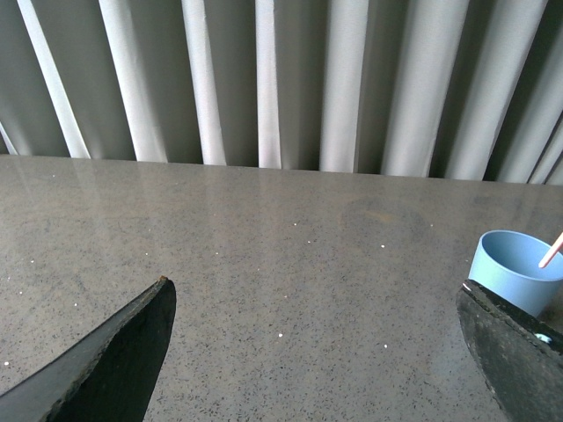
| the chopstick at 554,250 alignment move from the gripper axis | right 238mm, down 114mm |
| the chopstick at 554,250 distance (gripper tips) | 319mm |
